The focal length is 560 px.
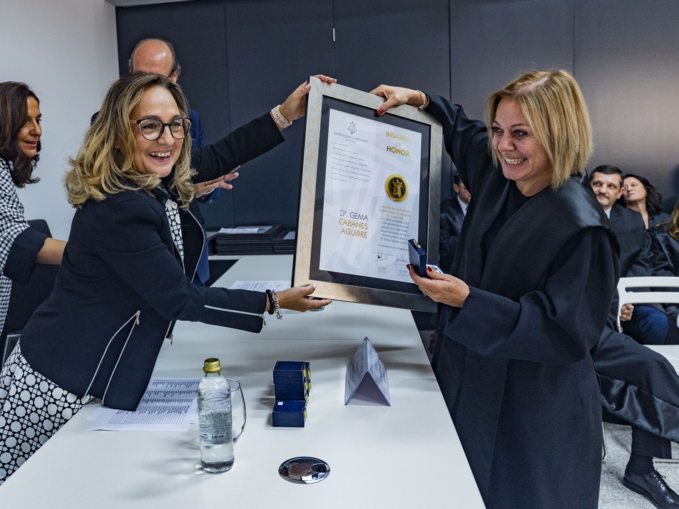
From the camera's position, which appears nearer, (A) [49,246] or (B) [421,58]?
(A) [49,246]

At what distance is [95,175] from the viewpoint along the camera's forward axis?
140cm

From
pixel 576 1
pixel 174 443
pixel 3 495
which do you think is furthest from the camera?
pixel 576 1

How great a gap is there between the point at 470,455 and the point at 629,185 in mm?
3306

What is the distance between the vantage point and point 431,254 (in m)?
1.83

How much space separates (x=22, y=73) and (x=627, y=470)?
391 cm

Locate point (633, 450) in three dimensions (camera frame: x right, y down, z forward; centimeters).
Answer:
(131, 87, 250)

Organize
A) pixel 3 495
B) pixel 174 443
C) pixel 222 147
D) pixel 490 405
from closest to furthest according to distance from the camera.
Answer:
1. pixel 3 495
2. pixel 174 443
3. pixel 490 405
4. pixel 222 147

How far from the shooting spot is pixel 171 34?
179 inches

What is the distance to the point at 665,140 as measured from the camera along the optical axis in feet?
14.0

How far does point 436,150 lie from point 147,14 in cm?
363

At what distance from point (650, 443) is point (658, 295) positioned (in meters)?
0.87

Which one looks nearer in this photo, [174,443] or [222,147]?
[174,443]

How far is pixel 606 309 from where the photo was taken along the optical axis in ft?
4.58

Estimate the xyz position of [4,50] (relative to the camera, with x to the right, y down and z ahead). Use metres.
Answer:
(-1.93, -1.18, 3.23)

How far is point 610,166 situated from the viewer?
4019mm

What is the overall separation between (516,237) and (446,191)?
3008mm

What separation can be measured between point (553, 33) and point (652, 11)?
2.35 ft

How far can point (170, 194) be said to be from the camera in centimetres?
168

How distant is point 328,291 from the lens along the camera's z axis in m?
1.68

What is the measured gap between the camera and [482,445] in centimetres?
153

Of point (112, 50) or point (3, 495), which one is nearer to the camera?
point (3, 495)

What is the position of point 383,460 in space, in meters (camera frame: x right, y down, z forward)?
(0.09, 0.44, 1.20)
